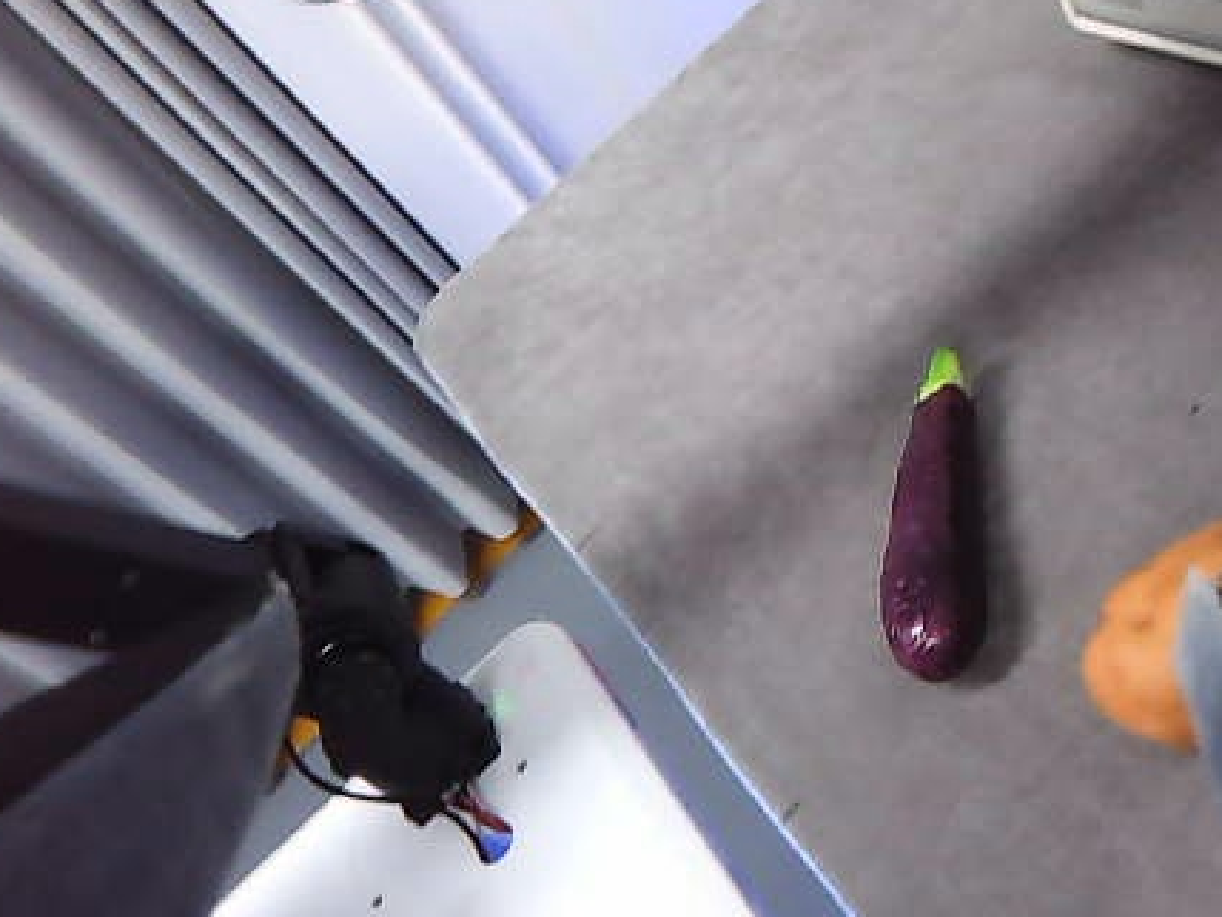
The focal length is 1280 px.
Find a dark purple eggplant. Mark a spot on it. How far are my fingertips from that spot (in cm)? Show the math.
Where the fingertips would meet: at (753, 613), depth ≈ 13.4 cm
Dark purple eggplant: at (932, 585), depth ≈ 53.4 cm
Forward = object depth - fingertip depth = 53.4 - 13.4 = 40.0 cm
Right of the fingertips ≈ 7.4 cm
Down from the fingertips ≈ 6.6 cm
Total distance = sqrt(forward^2 + right^2 + down^2) = sqrt(40.0^2 + 7.4^2 + 6.6^2) = 41.2 cm
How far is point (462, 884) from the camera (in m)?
0.605
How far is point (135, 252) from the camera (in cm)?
151.5
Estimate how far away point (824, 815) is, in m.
0.536
